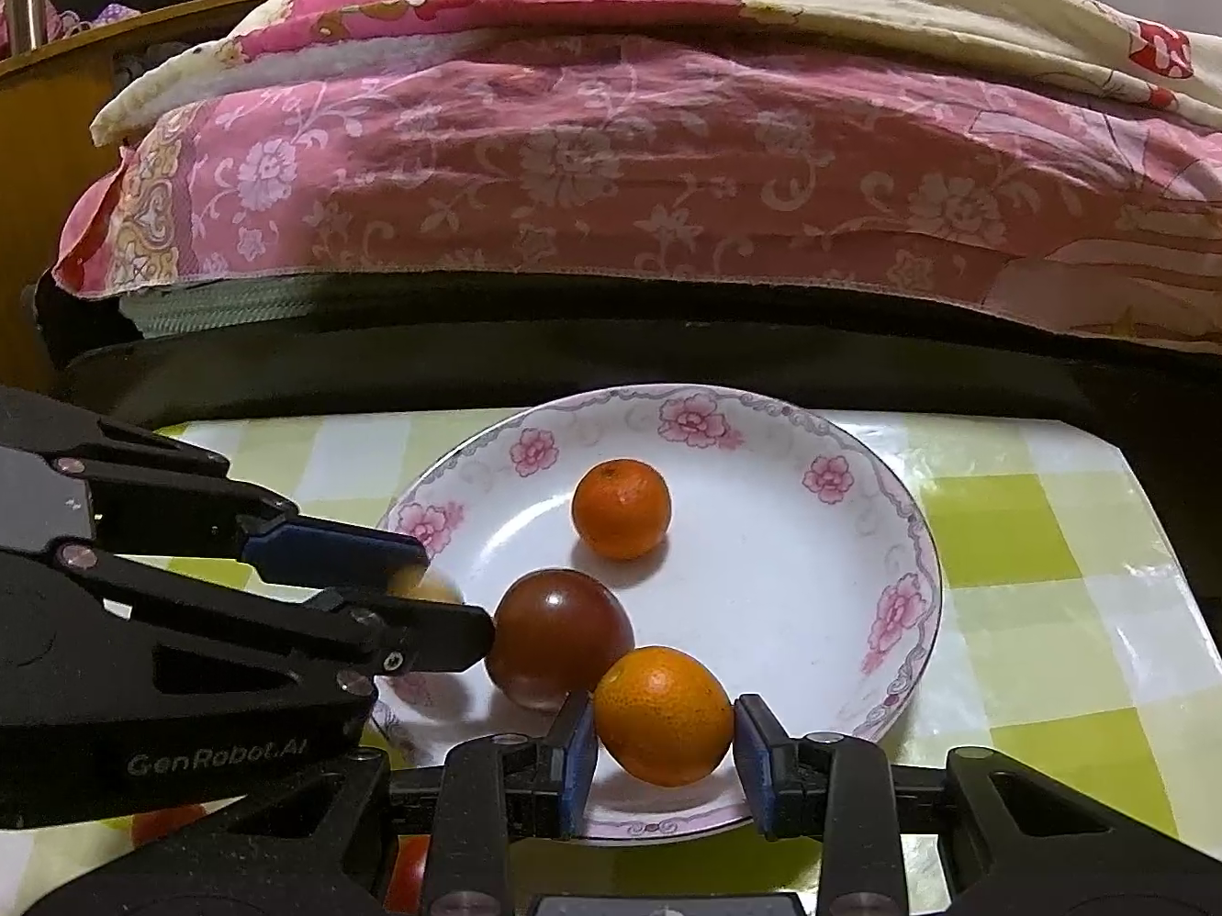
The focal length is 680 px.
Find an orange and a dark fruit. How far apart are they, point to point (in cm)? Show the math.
Orange: at (664, 715), depth ≈ 13.8 cm
Dark fruit: at (562, 628), depth ≈ 17.5 cm
Gap across the image ≈ 3.0 cm
Depth gap = 17.5 - 13.8 = 3.7 cm
Total distance = √(gap across the image² + depth gap²) = √(3.0² + 3.7²) = 4.8 cm
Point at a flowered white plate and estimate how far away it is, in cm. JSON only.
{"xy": [796, 575], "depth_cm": 22.7}
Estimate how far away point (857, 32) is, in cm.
22.7
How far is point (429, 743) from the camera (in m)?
0.170
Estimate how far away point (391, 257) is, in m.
0.280
